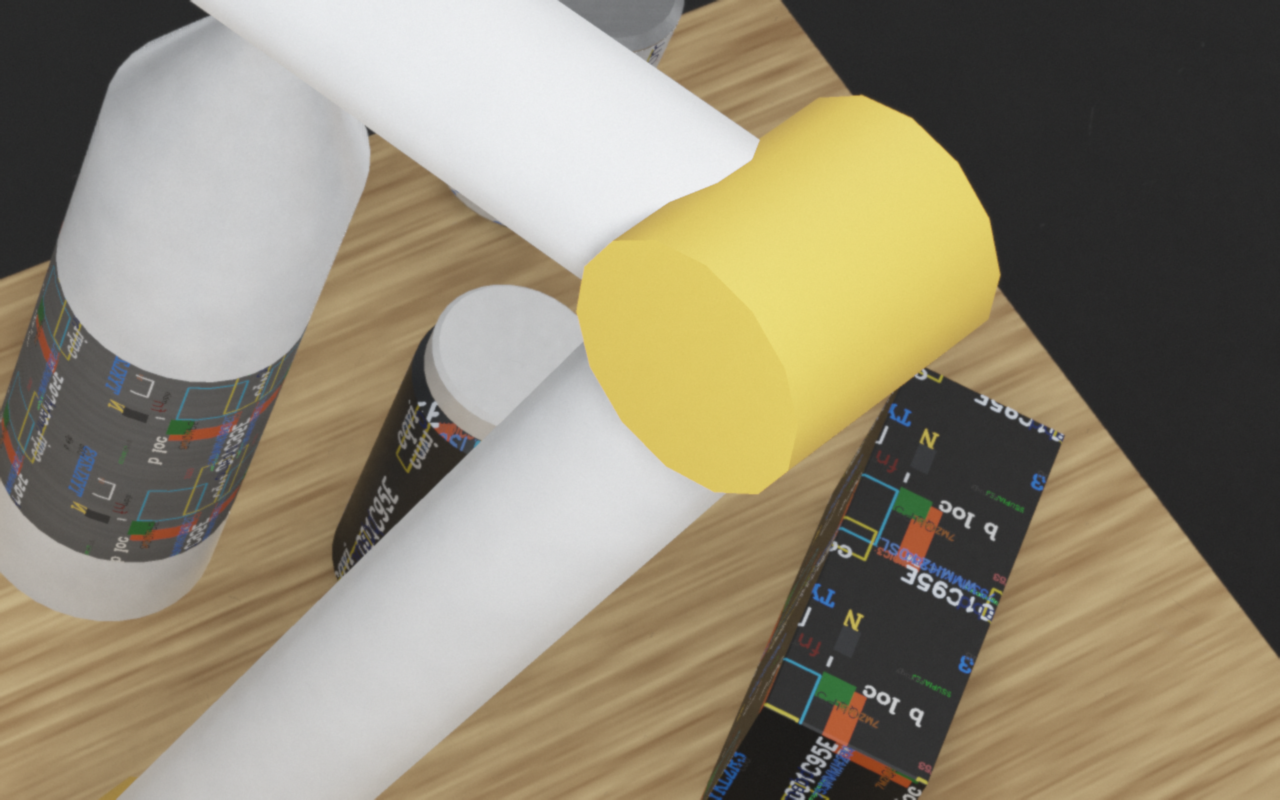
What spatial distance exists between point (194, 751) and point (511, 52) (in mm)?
319

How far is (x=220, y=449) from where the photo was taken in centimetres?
169.4

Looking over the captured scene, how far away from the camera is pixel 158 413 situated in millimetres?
1664

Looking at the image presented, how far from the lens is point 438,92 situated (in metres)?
1.141

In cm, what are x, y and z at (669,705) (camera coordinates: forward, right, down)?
(182.1, 1.1, 11.1)

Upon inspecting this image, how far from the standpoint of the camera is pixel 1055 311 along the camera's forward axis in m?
3.186

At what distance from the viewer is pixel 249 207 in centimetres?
158.1

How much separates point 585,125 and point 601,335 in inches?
1.87

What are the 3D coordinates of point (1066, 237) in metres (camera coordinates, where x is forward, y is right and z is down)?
(3.222, 0.274, -0.105)

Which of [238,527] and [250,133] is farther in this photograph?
[238,527]

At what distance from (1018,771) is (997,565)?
0.106m

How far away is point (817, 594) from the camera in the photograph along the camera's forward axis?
5.739 feet

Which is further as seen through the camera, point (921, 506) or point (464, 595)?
point (921, 506)

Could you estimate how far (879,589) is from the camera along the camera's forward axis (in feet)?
5.768

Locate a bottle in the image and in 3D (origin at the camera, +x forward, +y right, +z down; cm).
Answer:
[169, 320], at (162.2, -15.2, -2.6)

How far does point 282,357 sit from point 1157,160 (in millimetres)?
1685

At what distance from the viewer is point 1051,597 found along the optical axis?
189.7cm

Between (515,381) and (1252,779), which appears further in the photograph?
(1252,779)
